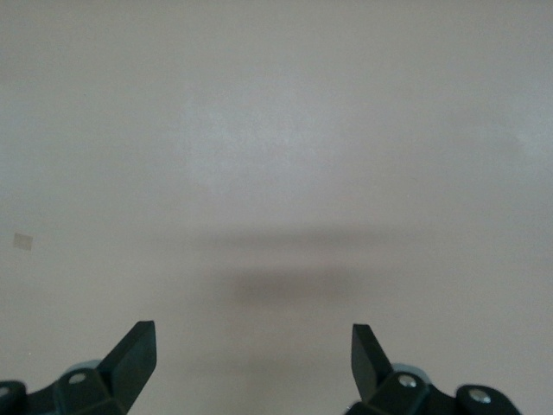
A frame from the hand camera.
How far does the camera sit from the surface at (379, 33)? 52.8 cm from the camera.
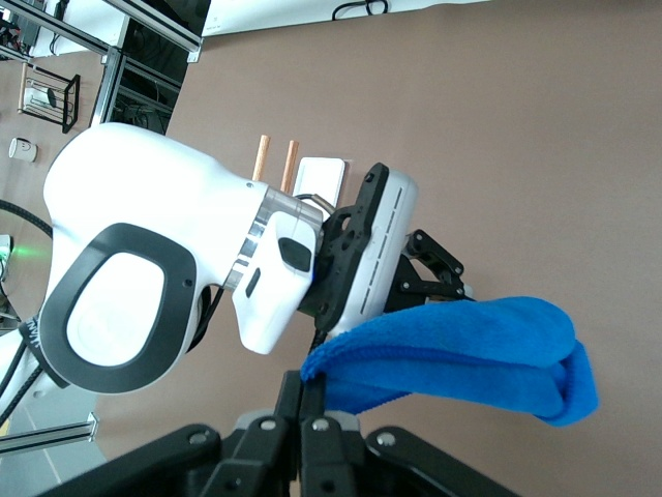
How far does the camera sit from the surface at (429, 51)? 64.1 cm from the camera.
